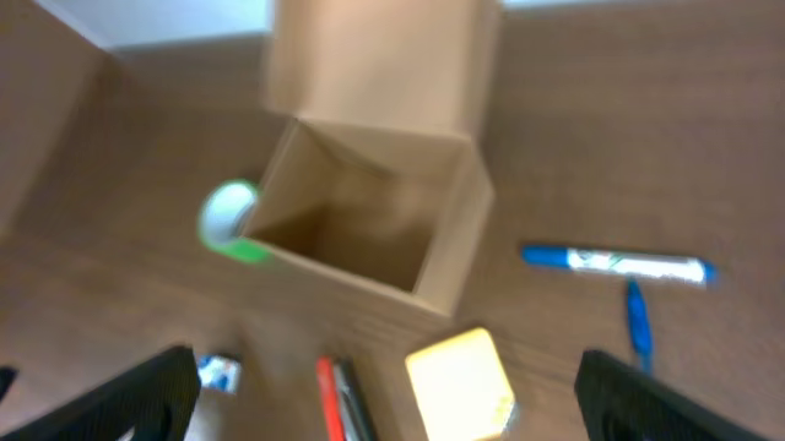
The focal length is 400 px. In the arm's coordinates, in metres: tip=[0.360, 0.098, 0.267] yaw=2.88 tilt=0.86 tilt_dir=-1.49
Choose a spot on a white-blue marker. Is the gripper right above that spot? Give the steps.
White-blue marker: pixel (691, 270)
Going straight down, the gripper lands at: (510, 370)
Gap right in the picture ≈ 0.143 m
Gap up in the picture ≈ 0.072 m
Picture right, in the arm's axes = (cos(yaw), sin(yaw)) = (cos(2.88), sin(2.88)) = (-0.966, 0.259)
Picture up, in the arm's axes = (-sin(yaw), cos(yaw)) = (-0.259, -0.966)
Move = gap right × picture right + gap up × picture up = 0.143 × (-0.966, 0.259) + 0.072 × (-0.259, -0.966) = (-0.157, -0.033) m
Target = tip + move = (0.360, 0.098) + (-0.157, -0.033) = (0.203, 0.065) m
Length of the move = √((-0.157)² + (-0.033)²) = 0.160 m
Lined up (within 0.02 m)? 0.160 ≥ 0.02, so no
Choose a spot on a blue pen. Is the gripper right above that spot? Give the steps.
Blue pen: pixel (635, 304)
Going straight down, the gripper lands at: (510, 370)
Gap right in the picture ≈ 0.102 m
Gap up in the picture ≈ 0.049 m
Picture right, in the arm's axes = (cos(yaw), sin(yaw)) = (cos(2.88), sin(2.88)) = (-0.966, 0.259)
Picture up, in the arm's axes = (-sin(yaw), cos(yaw)) = (-0.259, -0.966)
Move = gap right × picture right + gap up × picture up = 0.102 × (-0.966, 0.259) + 0.049 × (-0.259, -0.966) = (-0.111, -0.021) m
Target = tip + move = (0.360, 0.098) + (-0.111, -0.021) = (0.249, 0.077) m
Length of the move = √((-0.111)² + (-0.021)²) = 0.113 m
Lined up (within 0.02 m)? 0.113 ≥ 0.02, so no
